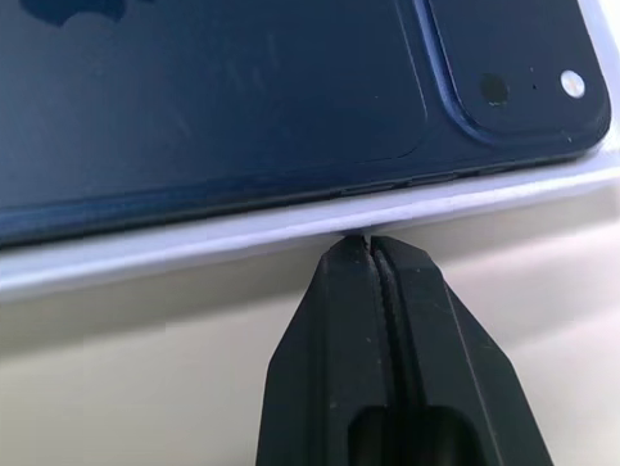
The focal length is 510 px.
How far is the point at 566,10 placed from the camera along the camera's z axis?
10.9 centimetres

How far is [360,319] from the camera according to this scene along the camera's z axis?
0.07 metres

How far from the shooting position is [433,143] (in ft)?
0.30

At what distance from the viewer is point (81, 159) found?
0.07 meters

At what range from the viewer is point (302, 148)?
0.08 metres

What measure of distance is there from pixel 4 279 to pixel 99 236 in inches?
0.53

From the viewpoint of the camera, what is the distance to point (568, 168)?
0.360ft

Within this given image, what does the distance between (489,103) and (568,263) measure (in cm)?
5.1

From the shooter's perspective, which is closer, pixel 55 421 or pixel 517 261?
pixel 55 421

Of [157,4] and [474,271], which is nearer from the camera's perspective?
[157,4]

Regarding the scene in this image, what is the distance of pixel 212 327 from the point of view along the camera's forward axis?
0.305ft

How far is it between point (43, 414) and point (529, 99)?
10.7cm

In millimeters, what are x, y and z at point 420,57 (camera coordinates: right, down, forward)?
(21, -34, 95)

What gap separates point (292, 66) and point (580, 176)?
7.0cm

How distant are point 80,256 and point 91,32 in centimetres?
3.5

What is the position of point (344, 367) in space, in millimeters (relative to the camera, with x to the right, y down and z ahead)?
(4, 16, 60)

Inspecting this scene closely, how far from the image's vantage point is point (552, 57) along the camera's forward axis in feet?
0.35

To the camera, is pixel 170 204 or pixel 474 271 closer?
pixel 170 204

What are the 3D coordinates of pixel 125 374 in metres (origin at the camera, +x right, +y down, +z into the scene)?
(-0.032, 0.024, 0.088)

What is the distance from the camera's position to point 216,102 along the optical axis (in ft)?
0.27

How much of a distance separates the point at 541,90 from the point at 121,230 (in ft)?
0.28
